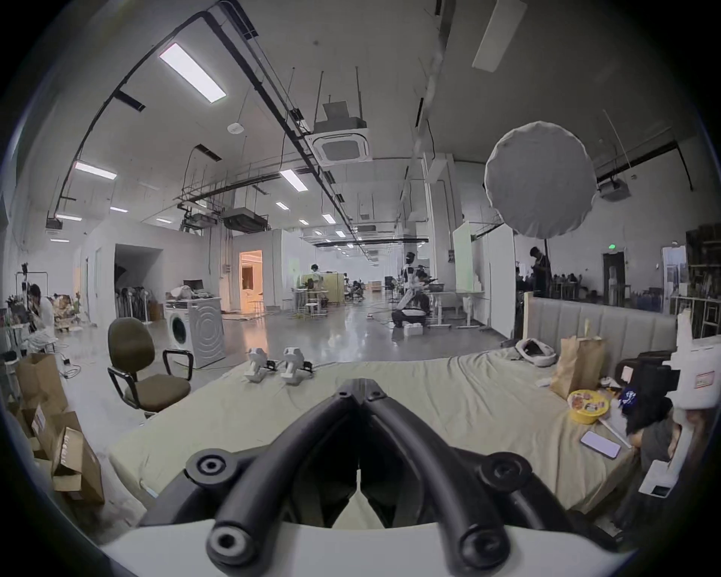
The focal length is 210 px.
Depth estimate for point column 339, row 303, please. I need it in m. ~7.33 meters
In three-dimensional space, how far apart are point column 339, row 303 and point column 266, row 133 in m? ~5.81 meters
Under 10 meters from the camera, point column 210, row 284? yes
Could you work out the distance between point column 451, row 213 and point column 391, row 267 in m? ~2.78 meters
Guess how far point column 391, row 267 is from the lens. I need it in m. ~7.48 meters
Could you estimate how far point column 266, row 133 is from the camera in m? ~4.33 meters
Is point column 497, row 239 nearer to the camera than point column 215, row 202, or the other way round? point column 497, row 239
